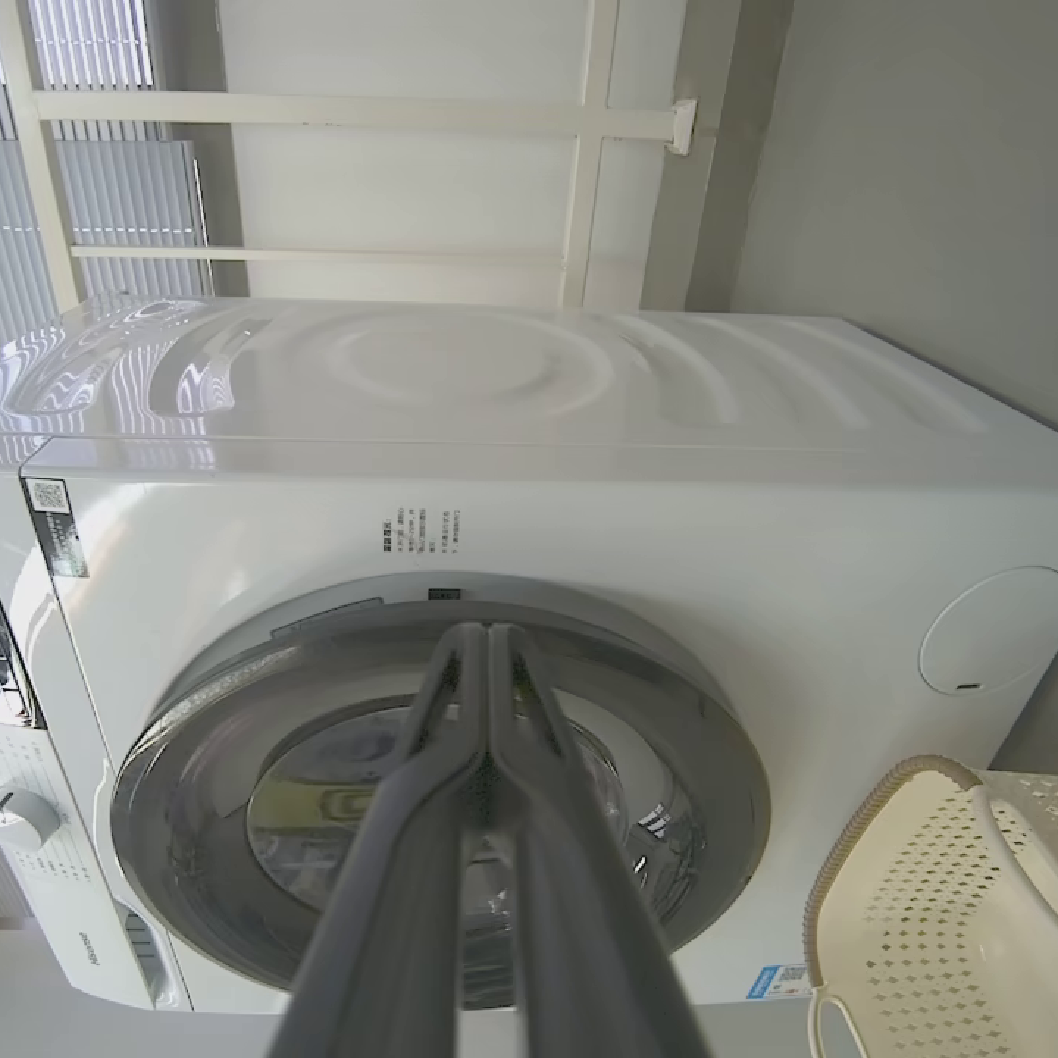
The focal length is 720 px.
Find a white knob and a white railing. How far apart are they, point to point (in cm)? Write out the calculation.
White knob: at (18, 817), depth ≈ 50.8 cm
White railing: at (579, 119), depth ≈ 98.0 cm
Difference in the image plane ≈ 90.9 cm
Depth difference = 98.0 − 50.8 = 47.2 cm
Total distance = √(difference in the image plane² + depth difference²) = √(90.9² + 47.2²) = 102.4 cm
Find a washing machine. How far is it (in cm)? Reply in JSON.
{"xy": [188, 516], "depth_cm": 38.7}
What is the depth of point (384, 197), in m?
1.050
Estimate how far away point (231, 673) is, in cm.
39.1
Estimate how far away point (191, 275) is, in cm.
109.3
